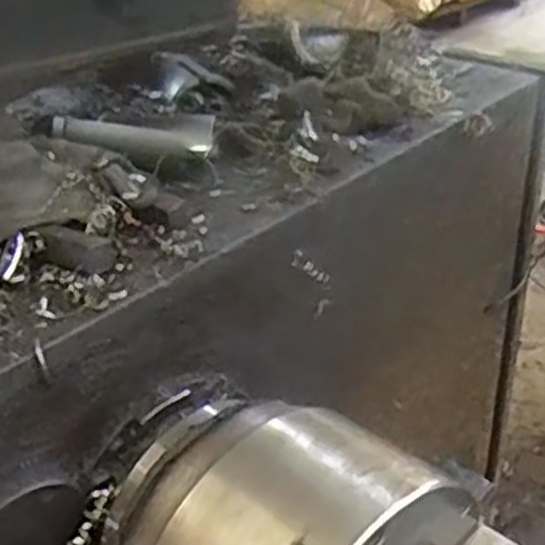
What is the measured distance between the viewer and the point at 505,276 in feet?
2.839

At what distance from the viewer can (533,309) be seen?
2452 mm

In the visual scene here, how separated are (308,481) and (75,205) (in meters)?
0.243

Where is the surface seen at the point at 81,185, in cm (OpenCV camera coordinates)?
(-12.7, -5.8, 56.7)

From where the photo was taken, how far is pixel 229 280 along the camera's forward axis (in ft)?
1.859

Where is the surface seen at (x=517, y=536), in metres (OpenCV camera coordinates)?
(0.510, 0.549, 1.764)

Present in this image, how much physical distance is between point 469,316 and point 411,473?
389mm

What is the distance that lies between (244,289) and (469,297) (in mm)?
324

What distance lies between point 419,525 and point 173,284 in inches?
8.06

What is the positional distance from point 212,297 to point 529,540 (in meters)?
1.415

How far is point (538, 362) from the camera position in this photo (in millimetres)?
2257

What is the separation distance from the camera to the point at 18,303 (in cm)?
50.1

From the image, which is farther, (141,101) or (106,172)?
(141,101)

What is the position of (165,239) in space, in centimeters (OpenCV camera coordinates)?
(-7.0, -2.2, 55.5)

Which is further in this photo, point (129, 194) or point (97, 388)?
point (129, 194)

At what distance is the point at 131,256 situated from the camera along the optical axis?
54.6 cm

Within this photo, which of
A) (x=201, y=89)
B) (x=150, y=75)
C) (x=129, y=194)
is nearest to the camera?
(x=129, y=194)

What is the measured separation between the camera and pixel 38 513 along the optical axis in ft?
1.586

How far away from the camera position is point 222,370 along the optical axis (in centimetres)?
58.9

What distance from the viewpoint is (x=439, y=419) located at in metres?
0.873

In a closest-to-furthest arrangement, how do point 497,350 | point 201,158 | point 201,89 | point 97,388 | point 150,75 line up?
1. point 97,388
2. point 201,158
3. point 201,89
4. point 150,75
5. point 497,350

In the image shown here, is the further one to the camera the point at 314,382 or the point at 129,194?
the point at 314,382

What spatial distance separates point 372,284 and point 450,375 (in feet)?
0.710
